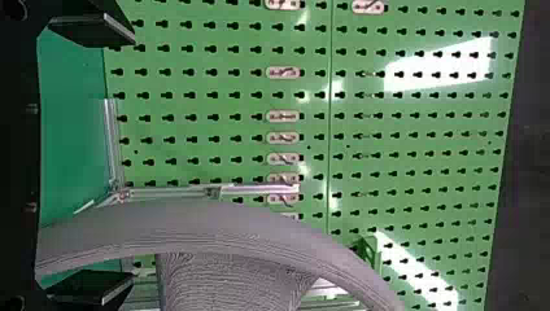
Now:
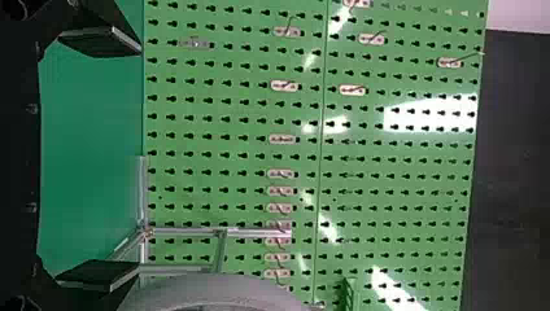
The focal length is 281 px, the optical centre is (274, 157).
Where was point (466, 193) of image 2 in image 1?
[501, 134]
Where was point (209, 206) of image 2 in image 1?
[197, 160]
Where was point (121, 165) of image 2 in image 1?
[73, 104]
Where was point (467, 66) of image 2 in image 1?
out of view
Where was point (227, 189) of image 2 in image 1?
[218, 138]
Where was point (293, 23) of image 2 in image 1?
out of view
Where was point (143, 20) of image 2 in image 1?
out of view
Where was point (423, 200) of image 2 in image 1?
[452, 143]
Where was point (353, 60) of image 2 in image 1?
out of view
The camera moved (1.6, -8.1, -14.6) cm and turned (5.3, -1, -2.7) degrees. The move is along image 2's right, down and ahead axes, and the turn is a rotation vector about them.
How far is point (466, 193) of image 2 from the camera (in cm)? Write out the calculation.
Same point in image 1: (501, 134)
Lens distortion: small
With the camera's turn undone = (501, 134) rotated by (-5.3, 1, 2.7) degrees = (509, 171)
Shift in x = 509 - 466 = 43 px
Pixels from centre = 509 - 274 = 235 px
Depth = (focal length * move right - pixels from centre * move ahead) / shift = (281 * 1.6 - 235 * (-14.6)) / 43 = (449.6 - (-3431)) / 43 = 3880.6 / 43 = 90.2 cm
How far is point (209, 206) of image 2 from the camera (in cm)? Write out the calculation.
Same point in image 1: (197, 160)
Lens distortion: small
With the camera's turn undone = (197, 160) rotated by (-5.3, 1, 2.7) degrees = (201, 182)
Shift in y = 182 - 206 = -24 px
Pixels from centre = 182 - 157 = 25 px
Depth = (focal length * move down - pixels from centre * move ahead) / shift = (281 * (-8.1) - 25 * (-14.6)) / (-24) = (-2276.1 - (-365)) / (-24) = -1911.1 / (-24) = 79.6 cm
